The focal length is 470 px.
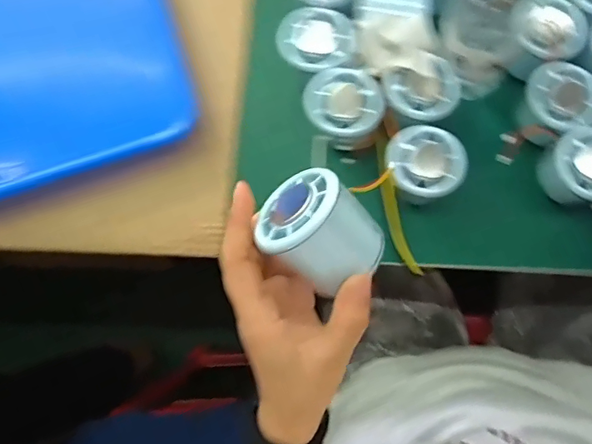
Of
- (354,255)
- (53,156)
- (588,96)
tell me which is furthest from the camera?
(53,156)

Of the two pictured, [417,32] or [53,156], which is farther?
[53,156]

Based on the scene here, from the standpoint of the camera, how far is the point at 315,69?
15.43 inches

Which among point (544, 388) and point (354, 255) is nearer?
point (354, 255)

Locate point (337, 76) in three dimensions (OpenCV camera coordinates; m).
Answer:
(0.036, -0.120, 0.381)

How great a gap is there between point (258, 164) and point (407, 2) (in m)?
0.193

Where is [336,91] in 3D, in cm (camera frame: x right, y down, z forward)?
(3.5, -10.7, 38.0)

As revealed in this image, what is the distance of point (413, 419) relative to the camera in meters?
0.475

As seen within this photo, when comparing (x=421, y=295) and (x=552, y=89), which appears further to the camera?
(x=421, y=295)

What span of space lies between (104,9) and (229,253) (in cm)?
47.9

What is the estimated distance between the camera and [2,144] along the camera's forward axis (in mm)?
559

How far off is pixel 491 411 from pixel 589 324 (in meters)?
0.184

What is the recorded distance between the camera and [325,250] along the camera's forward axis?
0.275 meters

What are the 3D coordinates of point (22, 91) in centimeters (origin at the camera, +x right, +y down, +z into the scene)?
(-29.4, -14.7, 58.3)

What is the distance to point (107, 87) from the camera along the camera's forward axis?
0.631 metres

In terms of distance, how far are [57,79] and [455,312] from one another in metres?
0.568

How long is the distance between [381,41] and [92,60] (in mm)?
403

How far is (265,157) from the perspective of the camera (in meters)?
0.444

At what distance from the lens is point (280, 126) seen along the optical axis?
0.442 m

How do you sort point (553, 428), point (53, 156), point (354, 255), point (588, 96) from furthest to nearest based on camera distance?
point (53, 156), point (553, 428), point (588, 96), point (354, 255)

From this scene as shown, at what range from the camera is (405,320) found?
581 mm

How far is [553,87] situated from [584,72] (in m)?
0.031

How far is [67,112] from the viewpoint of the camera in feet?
1.994
